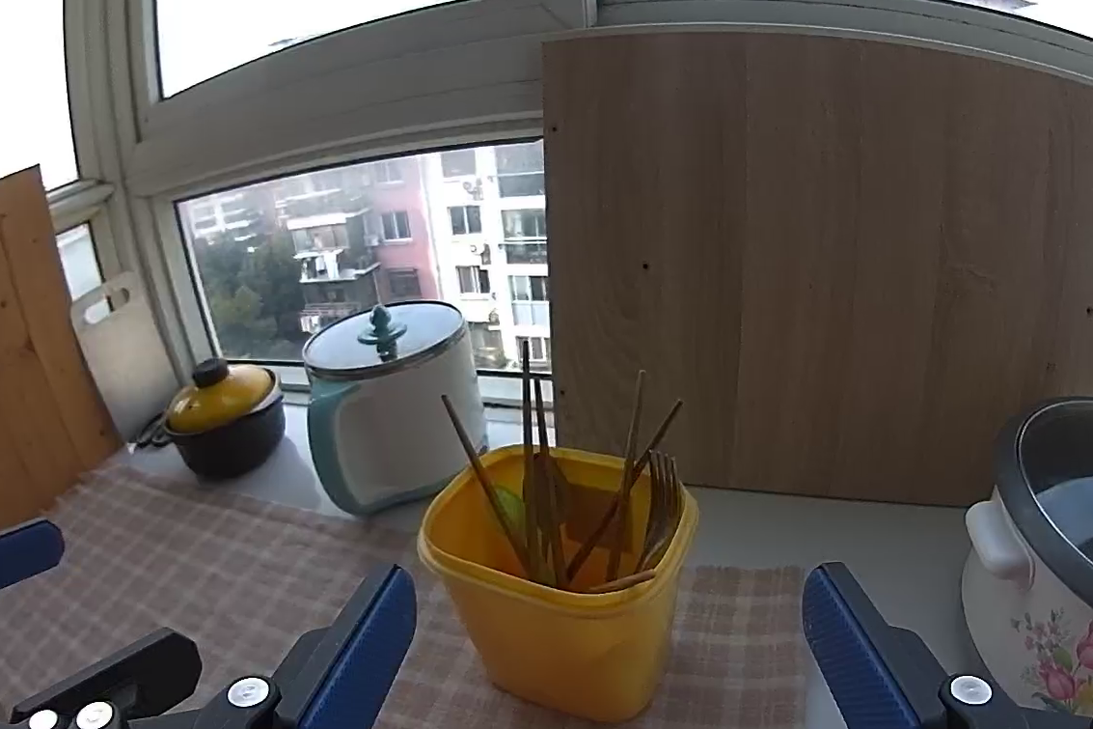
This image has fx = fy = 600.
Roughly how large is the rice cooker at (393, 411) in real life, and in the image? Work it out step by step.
Actual size ≈ 18.5 cm
Opposite edges: (374, 308), (410, 499)
Size in pixels = √((410 − 374)² + (499 − 308)²) = 194 px
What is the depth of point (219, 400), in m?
0.578
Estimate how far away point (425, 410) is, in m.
0.523
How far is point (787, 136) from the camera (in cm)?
42.7
